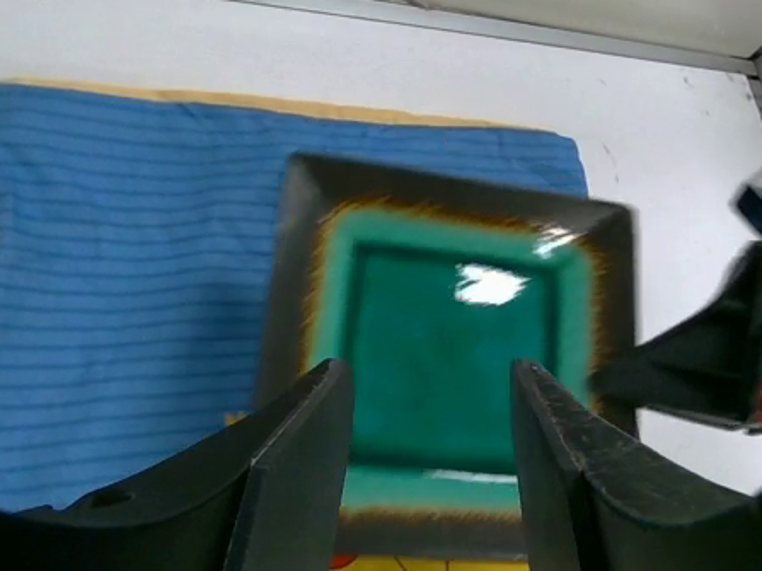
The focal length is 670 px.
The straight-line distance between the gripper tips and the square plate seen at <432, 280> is 0.22 m.
